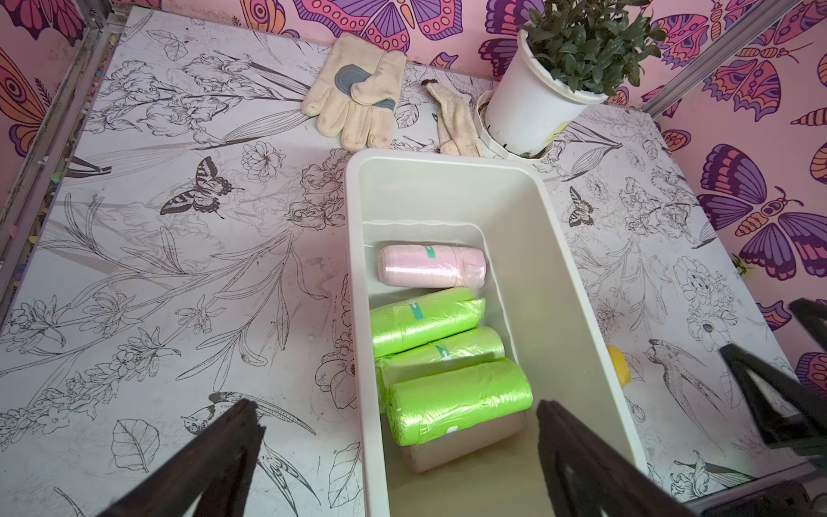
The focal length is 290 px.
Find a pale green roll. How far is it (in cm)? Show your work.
Location: (437, 404)
Endpoints: (388, 419), (527, 381)
Apparent size = sqrt((527 - 388)^2 + (419 - 381)^2) = 144 px
Physical size ≈ 13.8 cm
Distance from the camera = focal length * physical size / apparent size = 290 * 13.8 / 144 = 27.8 cm
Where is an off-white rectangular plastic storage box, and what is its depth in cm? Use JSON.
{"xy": [418, 196], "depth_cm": 31.0}
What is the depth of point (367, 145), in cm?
44.3
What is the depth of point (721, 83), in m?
0.647
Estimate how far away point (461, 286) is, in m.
0.351
